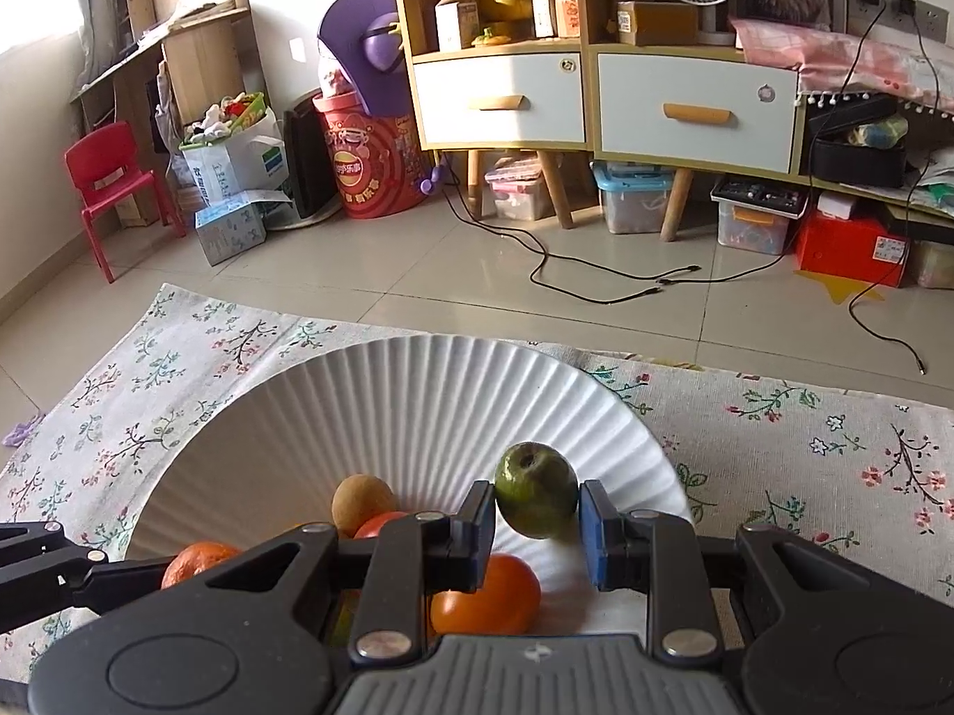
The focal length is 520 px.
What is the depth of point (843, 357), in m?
0.734
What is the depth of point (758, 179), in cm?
88.1
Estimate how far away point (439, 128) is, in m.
1.005
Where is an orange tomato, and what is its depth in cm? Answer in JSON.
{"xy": [506, 601], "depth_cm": 13.9}
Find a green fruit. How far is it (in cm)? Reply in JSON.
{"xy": [533, 482], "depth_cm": 13.5}
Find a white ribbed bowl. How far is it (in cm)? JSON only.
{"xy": [425, 413], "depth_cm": 21.4}
